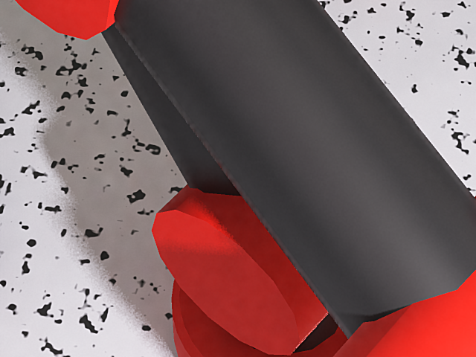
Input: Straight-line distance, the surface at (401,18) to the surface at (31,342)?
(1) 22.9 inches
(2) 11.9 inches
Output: (2) 11.9 inches
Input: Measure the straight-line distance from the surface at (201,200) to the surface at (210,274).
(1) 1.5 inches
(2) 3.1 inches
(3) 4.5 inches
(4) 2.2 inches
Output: (1) 1.5 inches
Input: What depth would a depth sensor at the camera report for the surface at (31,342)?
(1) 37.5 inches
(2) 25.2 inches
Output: (2) 25.2 inches
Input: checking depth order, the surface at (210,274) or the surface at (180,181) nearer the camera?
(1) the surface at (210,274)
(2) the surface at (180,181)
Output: (1) the surface at (210,274)
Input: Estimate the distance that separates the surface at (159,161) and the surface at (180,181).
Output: 0.7 inches
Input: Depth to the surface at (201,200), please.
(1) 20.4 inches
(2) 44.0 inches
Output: (1) 20.4 inches
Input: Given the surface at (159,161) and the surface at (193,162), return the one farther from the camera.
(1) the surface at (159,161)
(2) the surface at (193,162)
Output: (1) the surface at (159,161)
